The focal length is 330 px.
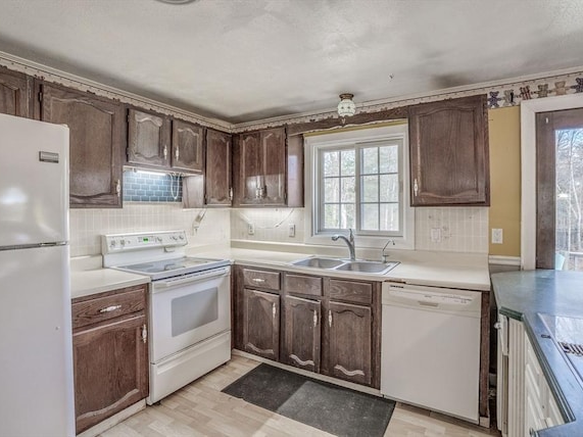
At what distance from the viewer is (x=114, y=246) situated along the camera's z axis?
100.0 inches

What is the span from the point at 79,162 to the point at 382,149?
2.26 metres

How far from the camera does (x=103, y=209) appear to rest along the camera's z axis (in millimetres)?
2550

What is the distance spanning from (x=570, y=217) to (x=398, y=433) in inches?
70.8

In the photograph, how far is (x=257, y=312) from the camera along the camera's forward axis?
2743mm

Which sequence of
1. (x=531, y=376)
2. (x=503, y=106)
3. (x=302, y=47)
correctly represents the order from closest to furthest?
1. (x=531, y=376)
2. (x=302, y=47)
3. (x=503, y=106)

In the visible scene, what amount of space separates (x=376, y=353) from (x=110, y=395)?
1676 millimetres

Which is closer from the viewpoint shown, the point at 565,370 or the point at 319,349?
the point at 565,370

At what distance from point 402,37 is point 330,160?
58.2 inches

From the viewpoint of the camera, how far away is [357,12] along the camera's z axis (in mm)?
1497

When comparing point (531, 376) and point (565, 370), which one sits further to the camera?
point (531, 376)

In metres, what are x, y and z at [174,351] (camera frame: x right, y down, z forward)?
(-0.82, 0.94, 2.34)

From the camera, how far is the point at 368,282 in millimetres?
2210

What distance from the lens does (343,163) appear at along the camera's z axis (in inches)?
119

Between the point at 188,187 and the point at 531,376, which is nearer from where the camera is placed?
the point at 531,376

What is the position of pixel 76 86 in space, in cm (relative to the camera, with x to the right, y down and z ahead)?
(-147, -91, 231)

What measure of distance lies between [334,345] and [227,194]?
177cm

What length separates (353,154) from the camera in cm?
298

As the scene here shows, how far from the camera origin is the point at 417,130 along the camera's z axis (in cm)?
229

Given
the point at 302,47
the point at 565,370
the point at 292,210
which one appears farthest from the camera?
the point at 292,210

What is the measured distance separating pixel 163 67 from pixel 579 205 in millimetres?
2878

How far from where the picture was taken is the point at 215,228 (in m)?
3.53

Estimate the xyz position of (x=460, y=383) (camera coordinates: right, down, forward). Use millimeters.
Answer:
(1018, 988, 1922)
